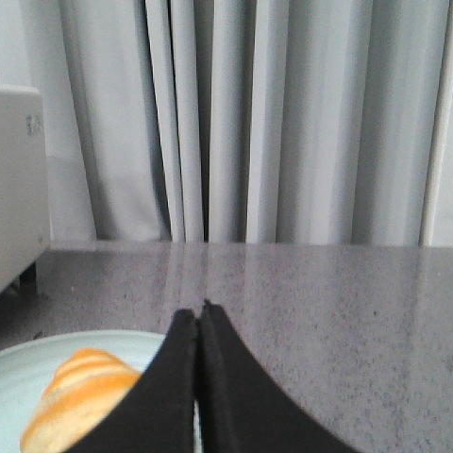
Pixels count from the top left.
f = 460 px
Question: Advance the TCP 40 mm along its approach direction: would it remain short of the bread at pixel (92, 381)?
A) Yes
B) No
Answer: A

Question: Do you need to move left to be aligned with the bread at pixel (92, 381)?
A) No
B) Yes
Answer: B

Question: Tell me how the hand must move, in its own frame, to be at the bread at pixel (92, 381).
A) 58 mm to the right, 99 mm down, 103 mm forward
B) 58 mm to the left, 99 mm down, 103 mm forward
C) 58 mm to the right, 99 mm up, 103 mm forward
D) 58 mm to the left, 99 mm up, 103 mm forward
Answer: B

